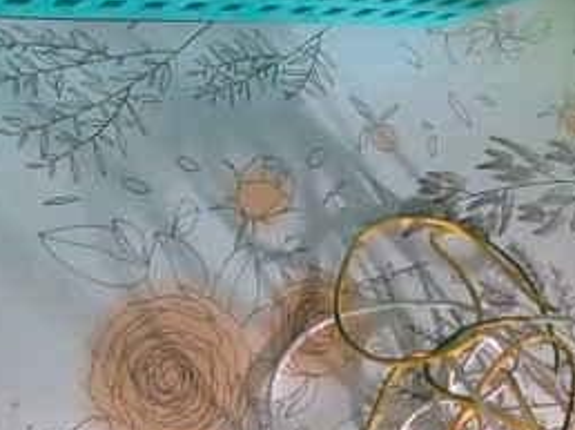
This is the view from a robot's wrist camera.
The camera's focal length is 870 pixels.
**Question:** Quick one: depth of the spot at pixel (433, 297)?
**Answer:** 10.1 inches

**Question:** Of the spot at pixel (3, 364) and the spot at pixel (531, 355), which is a longer way from the camera?
**Answer:** the spot at pixel (531, 355)

**Question:** The spot at pixel (433, 70): how much farther than the spot at pixel (81, 373)?
**Answer:** 3.2 inches

**Question:** What distance is the spot at pixel (324, 384) from the camera at?
**Answer:** 9.1 inches

